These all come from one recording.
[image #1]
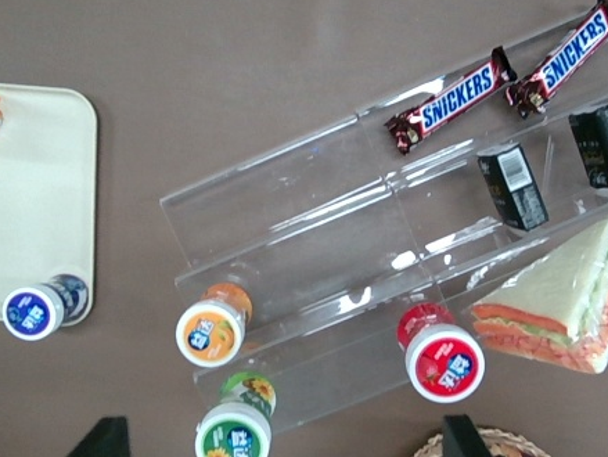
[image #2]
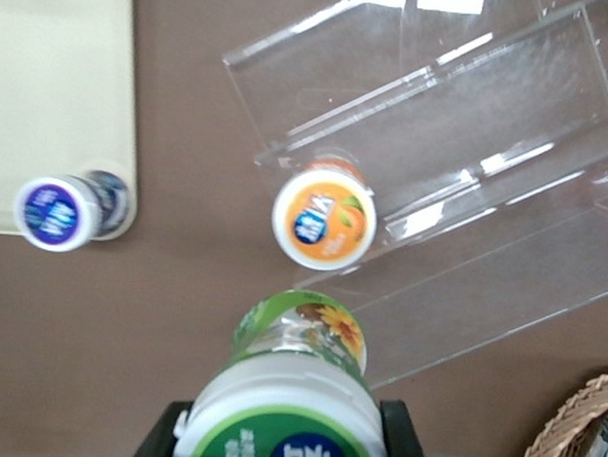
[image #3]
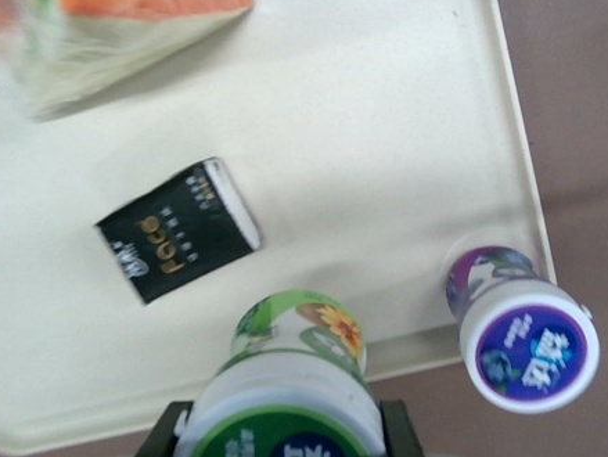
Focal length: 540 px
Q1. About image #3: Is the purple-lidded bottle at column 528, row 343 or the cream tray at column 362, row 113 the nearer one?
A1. Closer: the purple-lidded bottle

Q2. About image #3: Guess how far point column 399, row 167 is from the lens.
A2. Estimated at 11.3 inches.

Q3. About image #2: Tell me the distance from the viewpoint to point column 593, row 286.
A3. Depth: 17.6 inches.

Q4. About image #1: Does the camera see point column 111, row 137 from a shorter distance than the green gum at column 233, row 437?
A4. No.

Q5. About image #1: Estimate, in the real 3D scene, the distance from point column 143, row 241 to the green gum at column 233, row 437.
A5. approx 11.5 inches

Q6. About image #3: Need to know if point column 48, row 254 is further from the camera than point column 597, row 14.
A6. Yes.

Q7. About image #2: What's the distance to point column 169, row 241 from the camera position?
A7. Roughly 18.8 inches.

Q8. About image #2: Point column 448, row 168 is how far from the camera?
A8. Around 17.3 inches.

